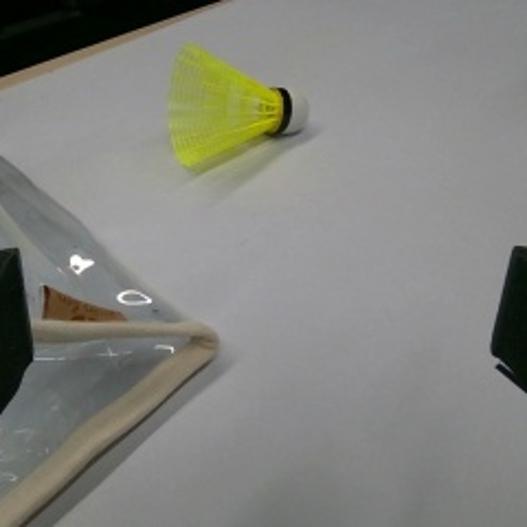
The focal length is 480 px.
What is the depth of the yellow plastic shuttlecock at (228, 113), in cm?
26.8
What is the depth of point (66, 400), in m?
0.16
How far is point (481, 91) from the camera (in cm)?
32.1
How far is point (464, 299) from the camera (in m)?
0.18
